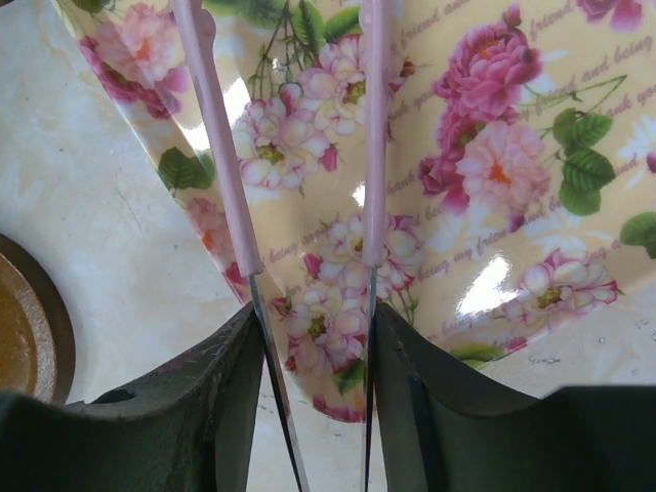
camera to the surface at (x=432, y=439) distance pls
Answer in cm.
6.7 centimeters
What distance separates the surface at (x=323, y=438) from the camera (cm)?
18.6 centimeters
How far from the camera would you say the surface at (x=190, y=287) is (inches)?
7.3 inches
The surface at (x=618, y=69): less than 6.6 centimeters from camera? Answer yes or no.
No
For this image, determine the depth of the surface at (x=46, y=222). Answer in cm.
19.0 centimeters
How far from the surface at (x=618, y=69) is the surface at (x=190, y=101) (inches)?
6.0 inches
